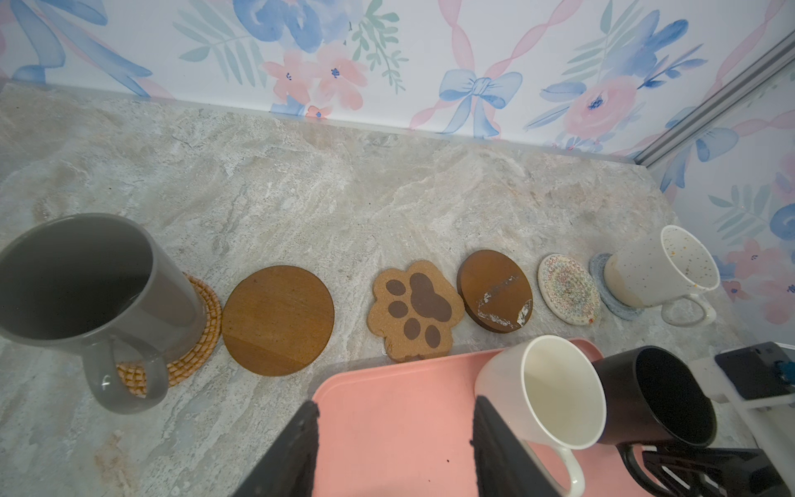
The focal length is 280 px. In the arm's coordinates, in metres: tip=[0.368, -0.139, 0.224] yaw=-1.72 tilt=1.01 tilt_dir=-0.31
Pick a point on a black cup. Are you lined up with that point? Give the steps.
Black cup: pixel (652, 423)
Where the gripper would land if it went straight down: (338, 419)
Gap right in the picture ≈ 0.273 m
Gap up in the picture ≈ -0.004 m
Picture right, in the arm's axes = (cos(yaw), sin(yaw)) = (cos(-1.72), sin(-1.72)) = (-0.149, -0.989)
Picture up, in the arm's axes = (-sin(yaw), cos(yaw)) = (0.989, -0.149)
Move = gap right × picture right + gap up × picture up = 0.273 × (-0.149, -0.989) + (-0.004) × (0.989, -0.149) = (-0.045, -0.269) m
Target = tip + move = (0.368, -0.139) + (-0.045, -0.269) = (0.323, -0.408) m
Length of the move = √((-0.045)² + (-0.269)²) = 0.273 m
Lined up (within 0.02 m)? 0.273 ≥ 0.02, so no
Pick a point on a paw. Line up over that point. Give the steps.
Paw: pixel (415, 314)
Where the gripper would land if it went straight down: (338, 419)
Gap right in the picture ≈ 0.079 m
Gap up in the picture ≈ 0.100 m
Picture right, in the arm's axes = (cos(yaw), sin(yaw)) = (cos(-1.72), sin(-1.72)) = (-0.149, -0.989)
Picture up, in the arm's axes = (-sin(yaw), cos(yaw)) = (0.989, -0.149)
Move = gap right × picture right + gap up × picture up = 0.079 × (-0.149, -0.989) + 0.100 × (0.989, -0.149) = (0.087, -0.093) m
Target = tip + move = (0.368, -0.139) + (0.087, -0.093) = (0.455, -0.232) m
Length of the move = √(0.087² + (-0.093)²) = 0.127 m
Lined up to begin with (within 0.02 m)? 0.127 ≥ 0.02, so no
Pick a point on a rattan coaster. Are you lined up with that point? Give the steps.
Rattan coaster: pixel (189, 363)
Where the gripper would land if it went straight down: (338, 419)
Gap right in the picture ≈ -0.139 m
Gap up in the picture ≈ 0.041 m
Picture right, in the arm's axes = (cos(yaw), sin(yaw)) = (cos(-1.72), sin(-1.72)) = (-0.149, -0.989)
Picture up, in the arm's axes = (-sin(yaw), cos(yaw)) = (0.989, -0.149)
Move = gap right × picture right + gap up × picture up = -0.139 × (-0.149, -0.989) + 0.041 × (0.989, -0.149) = (0.061, 0.131) m
Target = tip + move = (0.368, -0.139) + (0.061, 0.131) = (0.429, -0.008) m
Length of the move = √(0.061² + 0.131²) = 0.145 m
Lined up (within 0.02 m)? 0.145 ≥ 0.02, so no
